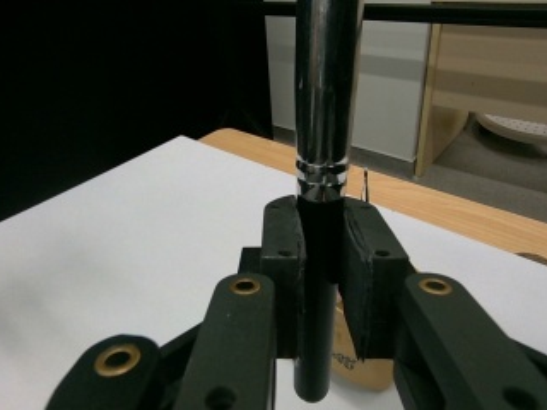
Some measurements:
Give the range difference of the spot at pixel (503, 176) relative to the spot at pixel (452, 320). Use centimetres. Format: JSON
=> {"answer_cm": 143.8}
What distance separates the spot at pixel (447, 140) from the camera (centimetres)? Format: JSON
=> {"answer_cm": 170.2}
How far is the spot at pixel (252, 241) from where the picture was taken (centimetres)? Format: JSON
=> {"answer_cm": 40.7}
Depth check: which is nearer the camera, the spot at pixel (486, 193) or the spot at pixel (424, 316)? Format: JSON
=> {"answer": "spot at pixel (424, 316)"}
Is the separation between the spot at pixel (247, 315) and the camera under 4.9 cm? Format: JSON
=> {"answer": false}
How much distance lies between the spot at pixel (503, 176) and the spot at pixel (452, 320), point to point (centimetres)? Format: JSON
=> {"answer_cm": 171.3}
